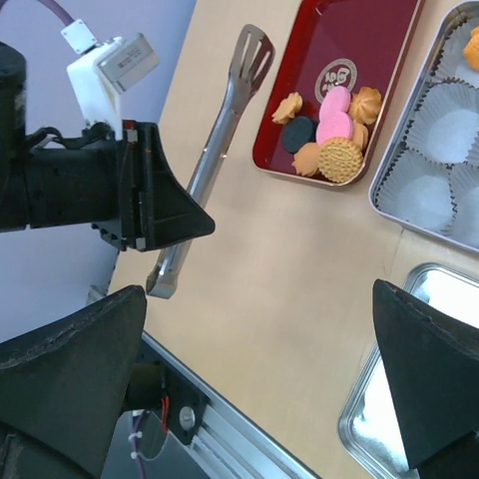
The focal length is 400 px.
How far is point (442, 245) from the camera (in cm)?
33.9
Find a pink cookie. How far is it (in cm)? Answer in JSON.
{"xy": [336, 125], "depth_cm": 40.1}
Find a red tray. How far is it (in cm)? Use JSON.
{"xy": [347, 44], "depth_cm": 45.0}
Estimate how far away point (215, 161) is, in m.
0.36
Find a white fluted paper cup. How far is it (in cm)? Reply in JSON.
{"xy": [414, 194], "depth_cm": 35.5}
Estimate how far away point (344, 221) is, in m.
0.41
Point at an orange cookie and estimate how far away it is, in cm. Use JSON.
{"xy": [290, 105], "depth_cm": 46.1}
